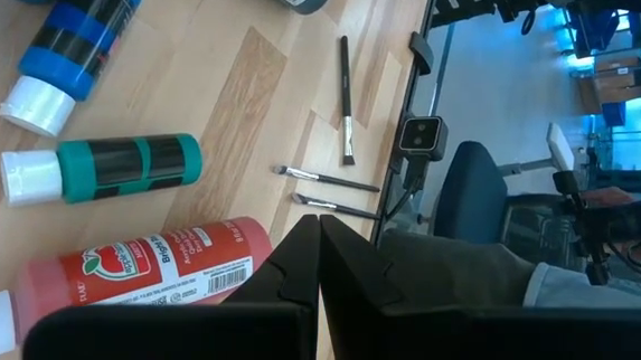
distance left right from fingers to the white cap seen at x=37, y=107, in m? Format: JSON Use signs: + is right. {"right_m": -0.13}
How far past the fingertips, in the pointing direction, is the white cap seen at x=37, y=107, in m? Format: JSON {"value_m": 0.07}
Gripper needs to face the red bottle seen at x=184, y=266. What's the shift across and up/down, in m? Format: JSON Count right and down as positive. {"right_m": -0.07, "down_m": 0.07}
